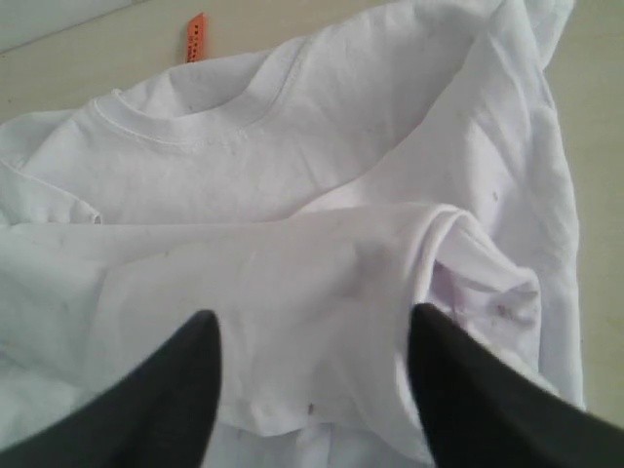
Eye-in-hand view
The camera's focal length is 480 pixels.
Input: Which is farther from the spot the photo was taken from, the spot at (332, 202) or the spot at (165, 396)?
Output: The spot at (332, 202).
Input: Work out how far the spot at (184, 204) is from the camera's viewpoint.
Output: 299 mm.
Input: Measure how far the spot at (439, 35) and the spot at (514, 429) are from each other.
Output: 200 mm.
